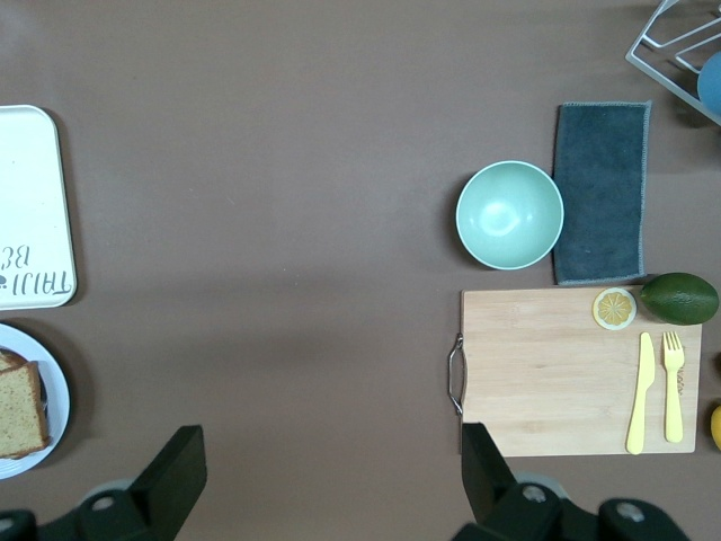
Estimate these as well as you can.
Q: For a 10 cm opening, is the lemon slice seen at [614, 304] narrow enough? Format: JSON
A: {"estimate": true}
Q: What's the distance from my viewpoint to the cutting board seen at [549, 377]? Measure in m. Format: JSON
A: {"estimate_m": 0.597}
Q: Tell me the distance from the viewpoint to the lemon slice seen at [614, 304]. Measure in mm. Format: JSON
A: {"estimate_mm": 585}
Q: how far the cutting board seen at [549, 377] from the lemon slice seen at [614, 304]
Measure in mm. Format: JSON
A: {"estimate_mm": 131}
